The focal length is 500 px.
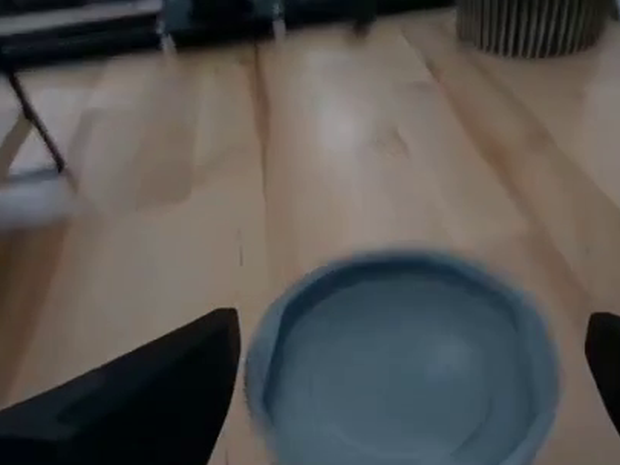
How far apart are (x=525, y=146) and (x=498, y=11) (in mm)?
147

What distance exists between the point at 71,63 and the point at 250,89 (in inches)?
8.22

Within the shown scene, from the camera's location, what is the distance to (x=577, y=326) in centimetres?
18.8

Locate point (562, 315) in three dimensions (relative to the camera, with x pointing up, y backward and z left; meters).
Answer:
(-0.035, -0.193, -0.105)

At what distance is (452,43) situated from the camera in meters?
0.426

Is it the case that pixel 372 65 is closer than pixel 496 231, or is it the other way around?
pixel 496 231

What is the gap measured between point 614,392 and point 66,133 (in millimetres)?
399

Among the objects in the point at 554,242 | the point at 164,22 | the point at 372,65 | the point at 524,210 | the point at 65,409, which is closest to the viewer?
the point at 65,409

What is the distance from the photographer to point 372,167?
0.297 m

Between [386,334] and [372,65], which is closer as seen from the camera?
[386,334]

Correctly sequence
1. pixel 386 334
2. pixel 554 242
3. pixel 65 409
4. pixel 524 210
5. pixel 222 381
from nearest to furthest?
pixel 65 409, pixel 222 381, pixel 386 334, pixel 554 242, pixel 524 210

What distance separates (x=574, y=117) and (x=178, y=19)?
37.1cm

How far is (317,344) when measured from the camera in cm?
12.1

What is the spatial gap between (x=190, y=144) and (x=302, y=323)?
25.6 centimetres

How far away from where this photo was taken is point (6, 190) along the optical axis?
34.2 centimetres

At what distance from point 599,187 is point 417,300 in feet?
0.614

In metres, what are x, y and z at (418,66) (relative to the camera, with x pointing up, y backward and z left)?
(0.135, -0.400, -0.089)

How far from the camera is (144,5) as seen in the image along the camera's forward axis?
0.569m

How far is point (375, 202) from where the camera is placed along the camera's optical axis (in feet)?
0.892

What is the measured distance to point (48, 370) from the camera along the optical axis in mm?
221

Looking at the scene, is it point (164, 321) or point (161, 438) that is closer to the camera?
point (161, 438)

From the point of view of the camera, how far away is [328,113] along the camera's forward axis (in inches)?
14.11

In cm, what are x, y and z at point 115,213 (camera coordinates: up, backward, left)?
(1.1, -30.4, 11.0)
